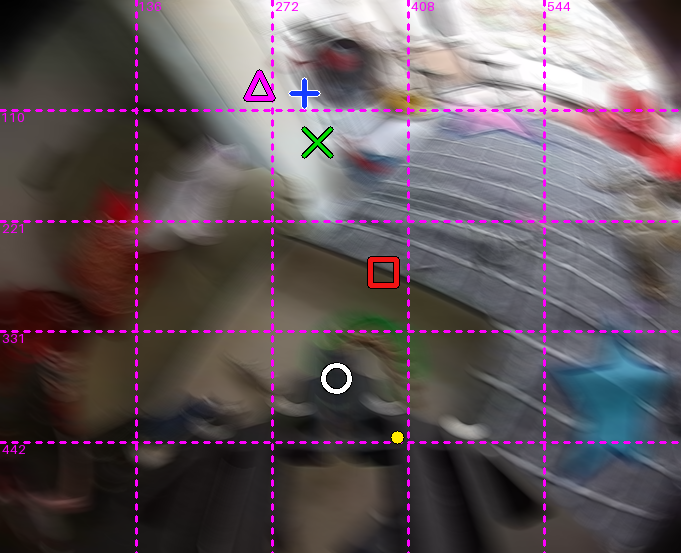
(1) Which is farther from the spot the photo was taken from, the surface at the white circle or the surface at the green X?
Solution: the surface at the green X
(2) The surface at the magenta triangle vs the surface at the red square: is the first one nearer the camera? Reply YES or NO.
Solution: NO
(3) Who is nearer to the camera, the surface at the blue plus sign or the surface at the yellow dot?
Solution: the surface at the yellow dot
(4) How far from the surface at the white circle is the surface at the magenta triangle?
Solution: 100.7 centimetres
